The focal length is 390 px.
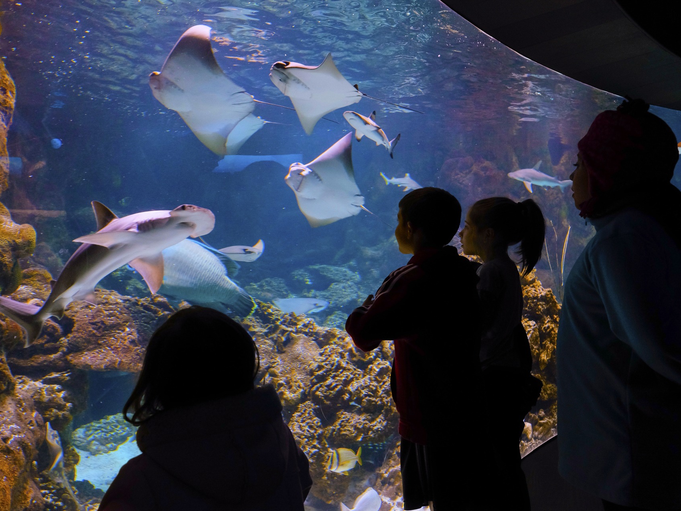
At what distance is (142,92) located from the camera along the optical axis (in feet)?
60.3

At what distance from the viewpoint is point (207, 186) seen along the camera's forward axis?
22.7m

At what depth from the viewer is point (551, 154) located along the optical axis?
58.2ft

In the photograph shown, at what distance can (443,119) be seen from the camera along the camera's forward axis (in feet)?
74.2

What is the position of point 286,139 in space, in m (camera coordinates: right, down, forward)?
(-4.49, -9.64, 32.46)

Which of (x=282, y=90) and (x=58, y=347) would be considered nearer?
(x=282, y=90)

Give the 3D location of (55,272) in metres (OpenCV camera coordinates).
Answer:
(-5.85, 0.34, 7.99)

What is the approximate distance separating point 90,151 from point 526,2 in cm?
1816

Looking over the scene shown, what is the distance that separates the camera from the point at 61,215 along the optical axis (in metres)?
10.9

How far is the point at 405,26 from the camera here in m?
11.1

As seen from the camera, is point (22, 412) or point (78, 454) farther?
point (78, 454)

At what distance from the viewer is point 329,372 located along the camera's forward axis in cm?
492

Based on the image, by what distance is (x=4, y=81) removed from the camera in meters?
4.36

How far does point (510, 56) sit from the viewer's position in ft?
35.3

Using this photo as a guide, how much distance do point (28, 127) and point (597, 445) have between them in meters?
15.8

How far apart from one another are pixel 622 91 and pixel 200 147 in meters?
21.9

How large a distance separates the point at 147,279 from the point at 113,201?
2017cm

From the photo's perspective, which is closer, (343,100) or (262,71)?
(343,100)

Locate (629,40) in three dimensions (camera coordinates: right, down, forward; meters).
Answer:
(2.54, -1.88, 3.43)

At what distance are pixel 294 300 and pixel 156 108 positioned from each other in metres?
17.9

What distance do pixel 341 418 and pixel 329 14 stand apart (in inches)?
437

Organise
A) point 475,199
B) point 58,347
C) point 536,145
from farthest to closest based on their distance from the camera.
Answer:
point 536,145 > point 475,199 > point 58,347

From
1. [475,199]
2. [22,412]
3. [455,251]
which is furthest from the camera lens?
[475,199]
